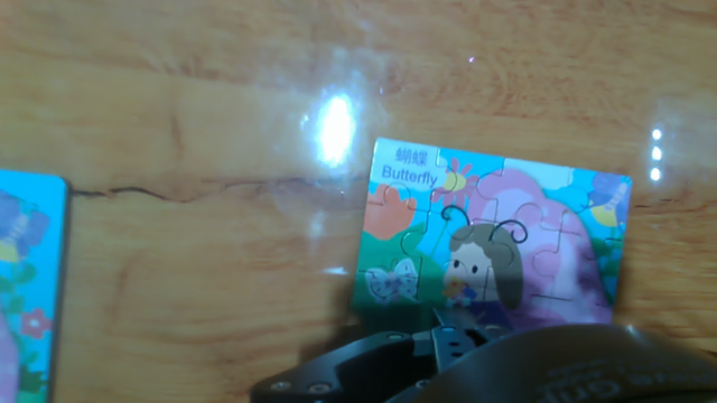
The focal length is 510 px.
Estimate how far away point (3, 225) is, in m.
0.220
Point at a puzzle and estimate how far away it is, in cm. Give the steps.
Pixel: (494, 234)
Edge pixels: (363, 229), (619, 267)
Span in pixels = √((619 - 363)² + (267 - 229)²) = 259 px
Real span ≈ 11.8 cm
Distance = focal length · real span / span in pixels = 510 · 11.8 / 259 = 23.2 cm
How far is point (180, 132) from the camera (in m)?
0.227
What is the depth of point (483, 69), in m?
0.232
